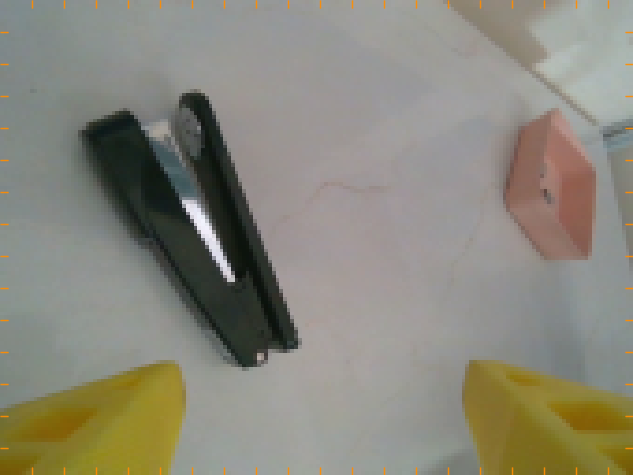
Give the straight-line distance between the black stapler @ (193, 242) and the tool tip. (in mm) approx. 123 millimetres
